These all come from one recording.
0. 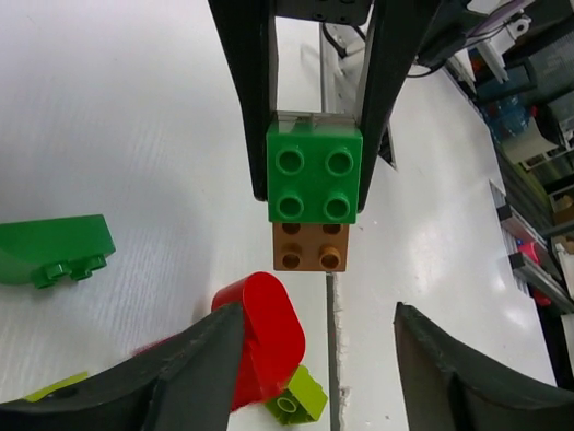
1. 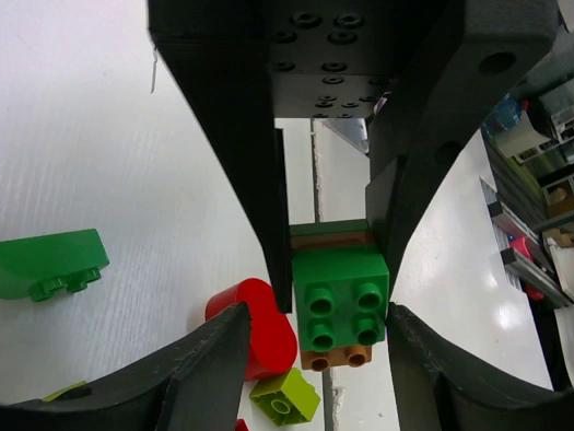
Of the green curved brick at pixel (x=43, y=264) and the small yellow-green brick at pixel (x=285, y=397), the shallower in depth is the green curved brick.
